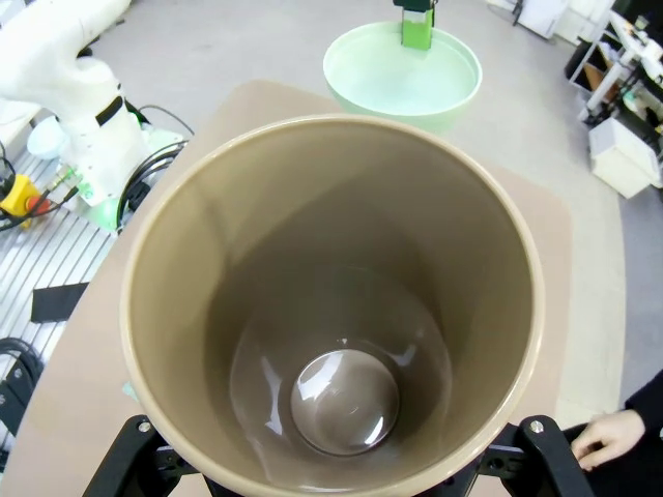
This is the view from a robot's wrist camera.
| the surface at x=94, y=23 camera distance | 0.349 m |
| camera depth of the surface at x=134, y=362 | 0.073 m |
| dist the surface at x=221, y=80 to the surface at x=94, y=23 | 1.626 m |
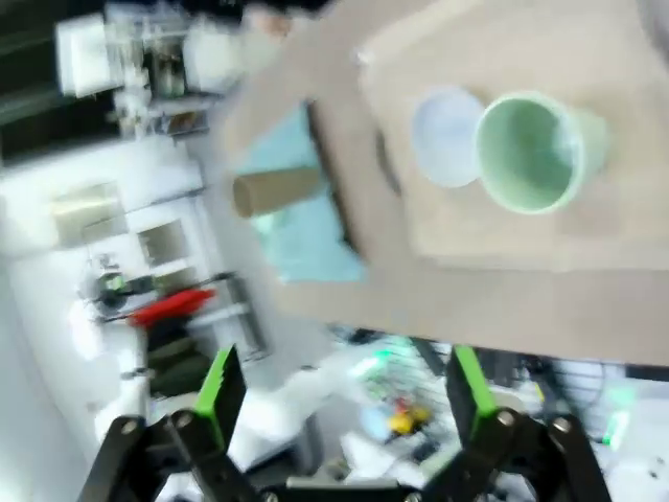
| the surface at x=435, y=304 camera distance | 0.602 m |
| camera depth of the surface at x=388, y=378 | 1.021 m |
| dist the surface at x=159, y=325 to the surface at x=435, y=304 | 3.844 m |
